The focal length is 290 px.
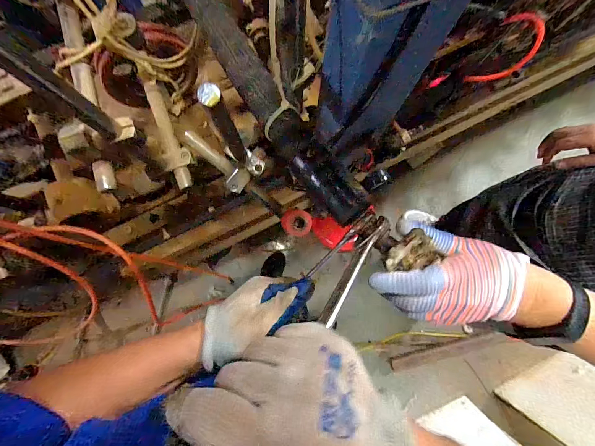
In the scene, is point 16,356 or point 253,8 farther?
point 16,356

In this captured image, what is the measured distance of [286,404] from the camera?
14.0 centimetres

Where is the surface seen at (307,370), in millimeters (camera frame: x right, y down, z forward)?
(5, 80, 155)

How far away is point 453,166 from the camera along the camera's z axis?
1389 mm

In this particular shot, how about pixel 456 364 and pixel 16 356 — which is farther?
pixel 456 364

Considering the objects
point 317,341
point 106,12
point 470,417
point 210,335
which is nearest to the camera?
point 317,341

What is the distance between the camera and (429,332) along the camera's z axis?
4.335 ft

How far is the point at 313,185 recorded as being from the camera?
0.55 metres

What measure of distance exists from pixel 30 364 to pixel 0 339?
12.4cm

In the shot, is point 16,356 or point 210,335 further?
point 16,356

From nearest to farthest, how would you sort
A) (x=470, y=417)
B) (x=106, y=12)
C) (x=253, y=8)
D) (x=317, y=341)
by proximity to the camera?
(x=317, y=341) < (x=106, y=12) < (x=253, y=8) < (x=470, y=417)

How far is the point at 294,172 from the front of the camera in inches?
21.52

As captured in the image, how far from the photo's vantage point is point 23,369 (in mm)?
677

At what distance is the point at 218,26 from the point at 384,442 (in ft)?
1.86

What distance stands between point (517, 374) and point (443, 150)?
103.5 cm

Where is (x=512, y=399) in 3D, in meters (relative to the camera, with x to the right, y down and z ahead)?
(0.917, 0.754, 1.216)

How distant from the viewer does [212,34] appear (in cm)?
46.6

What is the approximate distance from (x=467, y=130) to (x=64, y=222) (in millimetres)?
1536

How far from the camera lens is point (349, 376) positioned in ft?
0.54

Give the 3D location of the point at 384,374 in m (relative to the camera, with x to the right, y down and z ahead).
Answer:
(0.396, 0.688, 1.300)

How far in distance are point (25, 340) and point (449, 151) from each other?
1.66 m

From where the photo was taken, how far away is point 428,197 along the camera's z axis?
1.42m

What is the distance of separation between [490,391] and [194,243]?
1.42m
